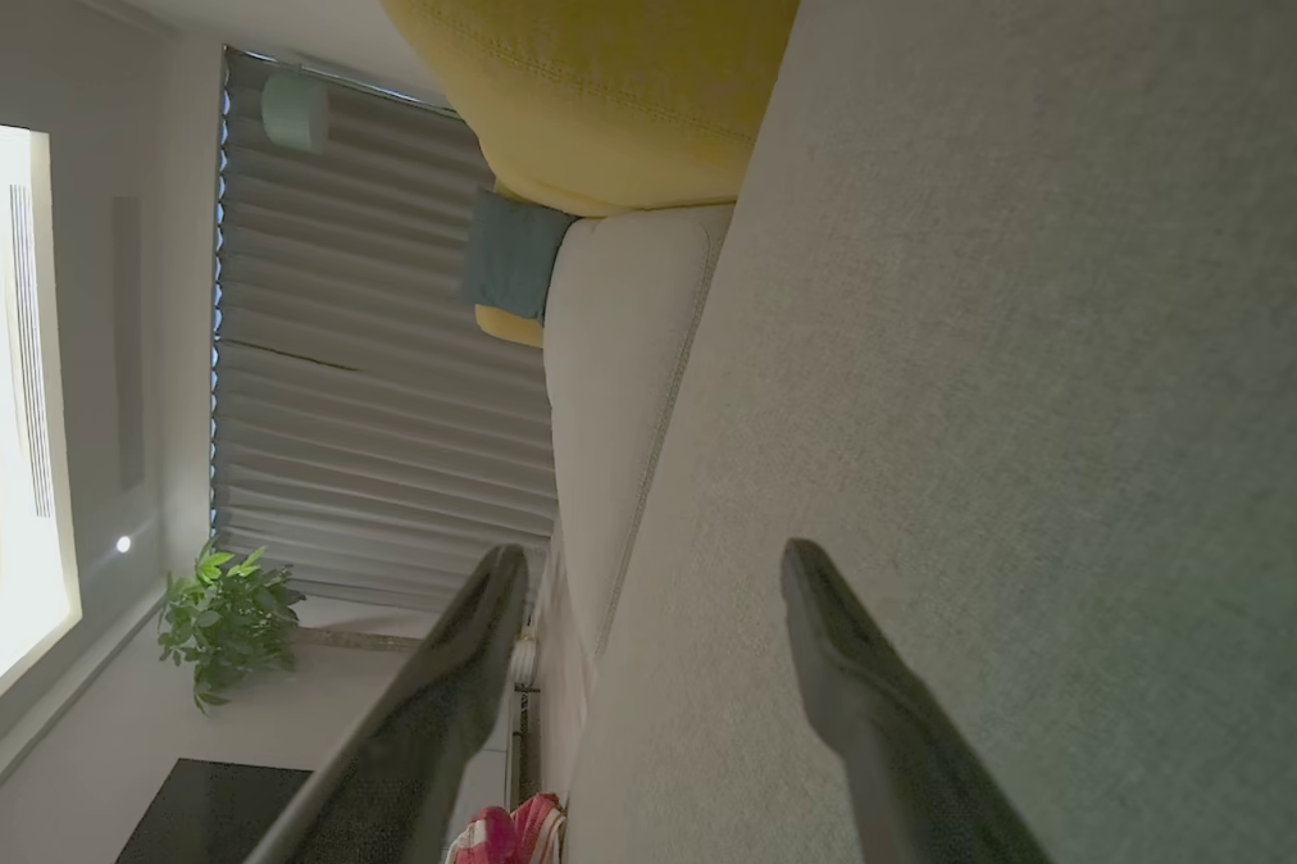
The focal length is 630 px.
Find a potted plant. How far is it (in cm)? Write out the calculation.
Location: (226, 623)
Edges: (197, 558), (254, 672)
Span in the image = sqrt((254 - 197)^2 + (672 - 558)^2) = 127 px
True span: about 68.0 cm
Depth = focal length * true span / span in the image = 630 * 68.0 / 127 = 337.3 cm
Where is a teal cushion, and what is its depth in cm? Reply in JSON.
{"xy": [517, 232], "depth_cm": 260.4}
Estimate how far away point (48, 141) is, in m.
2.289
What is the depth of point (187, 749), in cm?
285.4
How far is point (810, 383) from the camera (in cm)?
23.3
